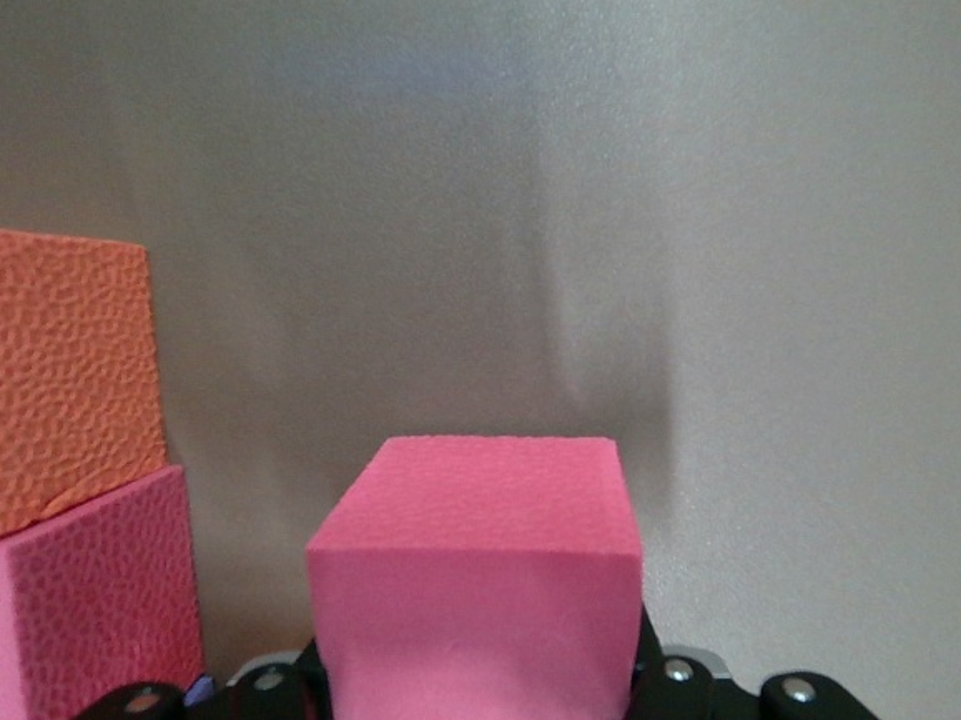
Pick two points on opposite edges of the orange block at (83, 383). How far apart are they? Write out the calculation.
True size ≈ 6.0 cm
Endpoints: (83, 240), (83, 501)
Size in pixels = 501 - 240 = 261 px
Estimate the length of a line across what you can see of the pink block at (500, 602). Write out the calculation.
True size ≈ 5.6 cm
Endpoints: (313, 602), (640, 602)
Size in pixels = 640 - 313 = 327 px
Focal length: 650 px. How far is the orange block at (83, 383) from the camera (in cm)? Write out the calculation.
Distance from the camera = focal length × true size / size in pixels = 650 × 6.0 / 261 = 14.9 cm
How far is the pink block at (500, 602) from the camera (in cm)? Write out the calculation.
Distance from the camera = focal length × true size / size in pixels = 650 × 5.6 / 327 = 11.1 cm
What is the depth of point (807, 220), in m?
0.171
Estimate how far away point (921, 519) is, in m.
0.179
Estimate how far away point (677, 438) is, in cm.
17.7
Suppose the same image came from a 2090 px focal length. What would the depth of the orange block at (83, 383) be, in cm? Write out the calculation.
Distance from the camera = focal length × true size / size in pixels = 2090 × 6.0 / 261 = 48.0 cm
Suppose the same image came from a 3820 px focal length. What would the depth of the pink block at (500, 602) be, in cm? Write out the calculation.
Distance from the camera = focal length × true size / size in pixels = 3820 × 5.6 / 327 = 65.4 cm
